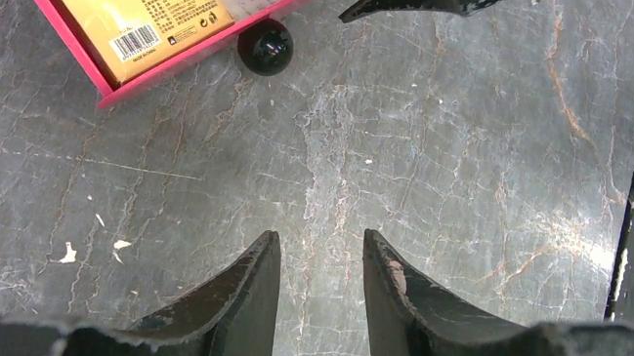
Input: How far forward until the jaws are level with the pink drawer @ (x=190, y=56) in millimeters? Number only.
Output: 93
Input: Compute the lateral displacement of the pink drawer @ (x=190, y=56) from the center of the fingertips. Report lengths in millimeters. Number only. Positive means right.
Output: -61
